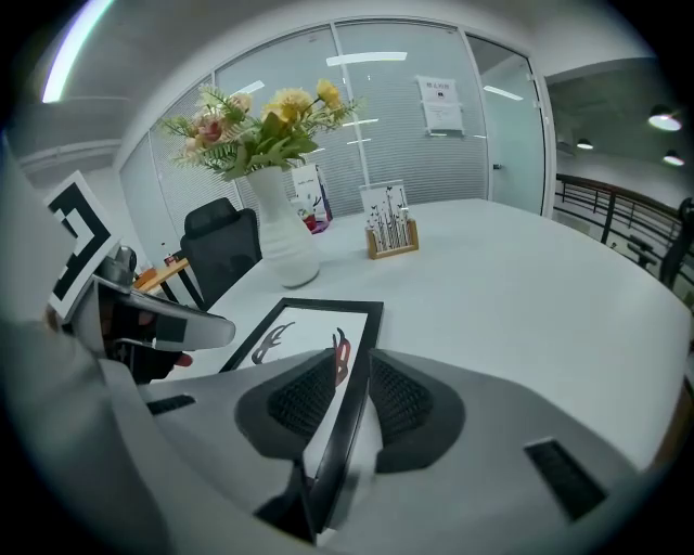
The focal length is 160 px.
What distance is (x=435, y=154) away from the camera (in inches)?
40.31

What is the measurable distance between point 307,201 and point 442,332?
0.595 metres

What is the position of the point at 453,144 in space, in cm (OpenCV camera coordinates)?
(81.6, -101.6, 96.8)

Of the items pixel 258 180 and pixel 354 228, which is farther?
pixel 354 228

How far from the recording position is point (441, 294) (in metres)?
0.192

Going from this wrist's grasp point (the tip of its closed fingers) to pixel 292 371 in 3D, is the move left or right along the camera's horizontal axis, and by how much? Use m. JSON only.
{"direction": "left", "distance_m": 0.024}

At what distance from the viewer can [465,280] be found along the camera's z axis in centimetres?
20.4

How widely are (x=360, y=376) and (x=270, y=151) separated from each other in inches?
10.90

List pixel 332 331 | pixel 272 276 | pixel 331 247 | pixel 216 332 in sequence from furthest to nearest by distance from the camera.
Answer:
1. pixel 331 247
2. pixel 272 276
3. pixel 332 331
4. pixel 216 332

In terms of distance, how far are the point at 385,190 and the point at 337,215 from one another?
1060 mm

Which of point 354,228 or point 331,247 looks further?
point 354,228

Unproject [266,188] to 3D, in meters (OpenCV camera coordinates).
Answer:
(-0.126, -0.126, 0.211)

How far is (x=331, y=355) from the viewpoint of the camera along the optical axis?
0.099 metres

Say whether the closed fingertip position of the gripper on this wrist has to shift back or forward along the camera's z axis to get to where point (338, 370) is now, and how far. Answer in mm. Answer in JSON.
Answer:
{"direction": "forward", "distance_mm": 20}

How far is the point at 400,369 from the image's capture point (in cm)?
7.3

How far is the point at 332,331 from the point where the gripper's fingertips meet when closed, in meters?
0.063

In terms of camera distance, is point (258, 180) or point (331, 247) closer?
point (258, 180)

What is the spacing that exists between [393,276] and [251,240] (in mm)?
938

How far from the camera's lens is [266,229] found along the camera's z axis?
0.765ft

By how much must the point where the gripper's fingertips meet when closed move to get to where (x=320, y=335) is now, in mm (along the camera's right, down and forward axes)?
(-25, 14, 58)

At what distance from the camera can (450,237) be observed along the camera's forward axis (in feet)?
1.113

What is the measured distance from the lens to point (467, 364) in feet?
0.358

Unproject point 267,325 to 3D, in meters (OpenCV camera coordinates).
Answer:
(-0.106, 0.068, 0.189)

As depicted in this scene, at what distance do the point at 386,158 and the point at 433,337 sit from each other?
131.8cm

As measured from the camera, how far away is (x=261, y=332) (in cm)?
17.9

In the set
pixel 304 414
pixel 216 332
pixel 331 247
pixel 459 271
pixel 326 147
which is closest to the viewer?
pixel 304 414

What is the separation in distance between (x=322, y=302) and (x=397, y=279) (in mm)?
117
